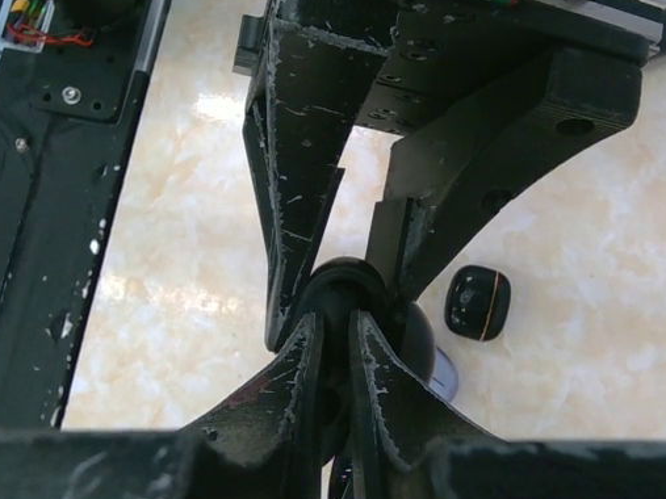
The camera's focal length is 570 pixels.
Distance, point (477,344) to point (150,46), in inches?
Around 13.8 in, point to point.

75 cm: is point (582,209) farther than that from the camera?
nope

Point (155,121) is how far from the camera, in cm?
Looks like 45.3 cm.

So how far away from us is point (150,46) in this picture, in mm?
462 mm from the camera.

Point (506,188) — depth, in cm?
Roughly 13.8 cm from the viewpoint.

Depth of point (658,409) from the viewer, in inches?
Depth: 16.1 in.

